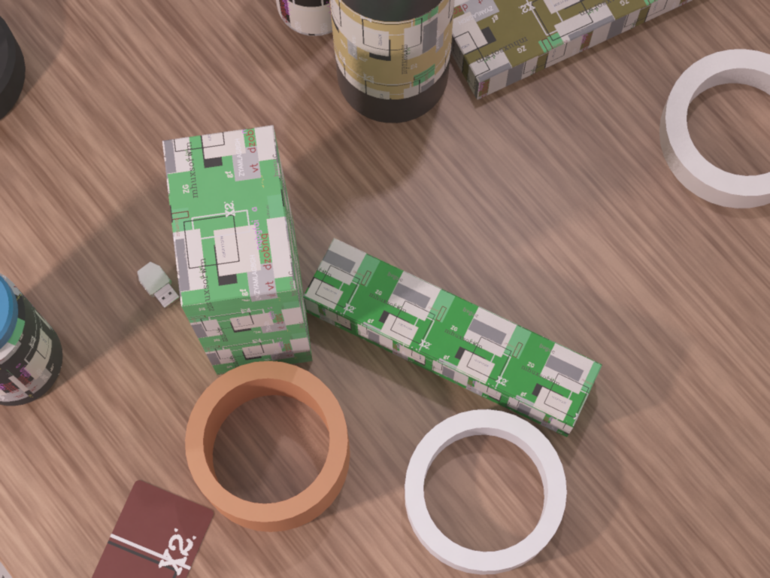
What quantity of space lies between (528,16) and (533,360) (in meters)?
0.24

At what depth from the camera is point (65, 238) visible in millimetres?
974

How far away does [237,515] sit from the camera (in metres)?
0.87

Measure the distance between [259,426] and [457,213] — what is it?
191 millimetres

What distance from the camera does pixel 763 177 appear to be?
95.6cm

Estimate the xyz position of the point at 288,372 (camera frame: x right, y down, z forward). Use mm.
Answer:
(-59, 51, 898)

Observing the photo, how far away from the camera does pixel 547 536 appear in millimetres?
893

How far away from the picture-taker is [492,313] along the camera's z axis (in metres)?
0.92

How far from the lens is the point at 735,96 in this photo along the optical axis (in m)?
1.00

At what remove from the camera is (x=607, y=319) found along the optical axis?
0.96 m

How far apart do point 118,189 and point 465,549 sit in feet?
1.08

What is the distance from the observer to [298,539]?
918mm

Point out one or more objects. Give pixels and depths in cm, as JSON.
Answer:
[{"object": "box", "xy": [237, 247], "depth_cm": 79.8}]

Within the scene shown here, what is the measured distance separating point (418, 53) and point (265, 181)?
0.15 m

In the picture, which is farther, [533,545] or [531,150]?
[531,150]

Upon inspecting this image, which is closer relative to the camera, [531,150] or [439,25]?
[439,25]

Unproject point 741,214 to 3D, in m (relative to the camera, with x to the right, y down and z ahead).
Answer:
(0.234, -0.049, 0.975)
